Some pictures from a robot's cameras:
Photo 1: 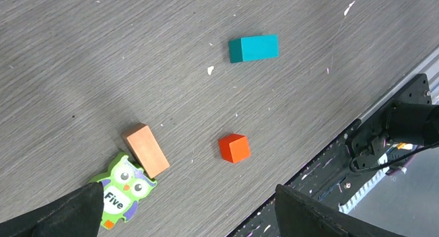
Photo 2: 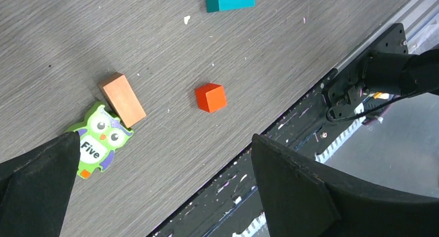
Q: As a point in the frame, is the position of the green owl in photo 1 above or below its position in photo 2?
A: below
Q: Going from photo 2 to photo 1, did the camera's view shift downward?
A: no
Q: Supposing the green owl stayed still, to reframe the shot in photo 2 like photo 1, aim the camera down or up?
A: up
